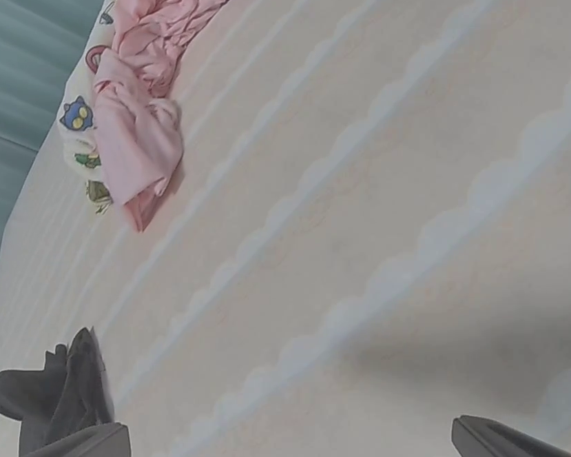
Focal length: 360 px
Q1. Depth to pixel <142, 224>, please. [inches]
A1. 12.4

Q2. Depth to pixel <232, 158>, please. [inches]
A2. 10.1

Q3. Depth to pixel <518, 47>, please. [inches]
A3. 5.4

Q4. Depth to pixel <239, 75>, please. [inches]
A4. 11.5

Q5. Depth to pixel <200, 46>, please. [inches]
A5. 15.0

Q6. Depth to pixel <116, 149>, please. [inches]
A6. 11.9

